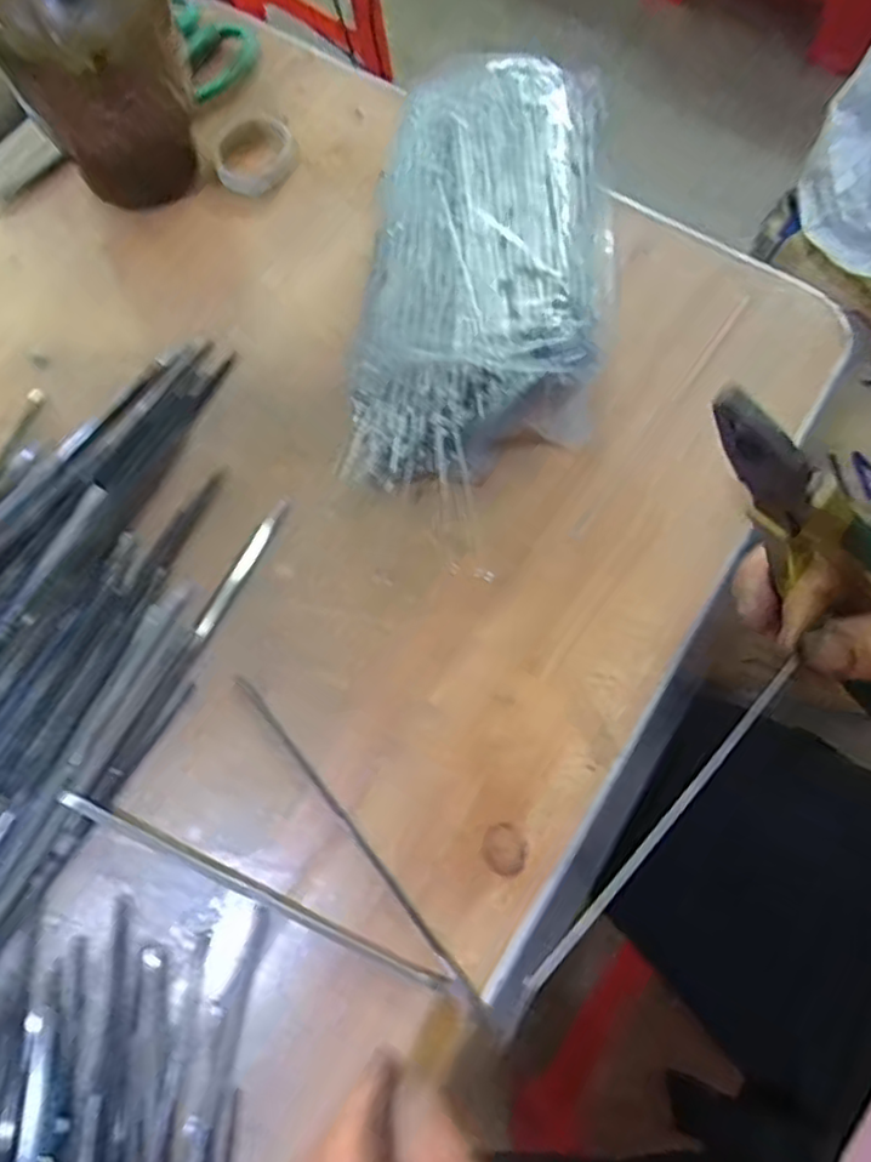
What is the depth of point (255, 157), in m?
0.444
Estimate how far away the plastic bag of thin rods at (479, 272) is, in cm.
38.9
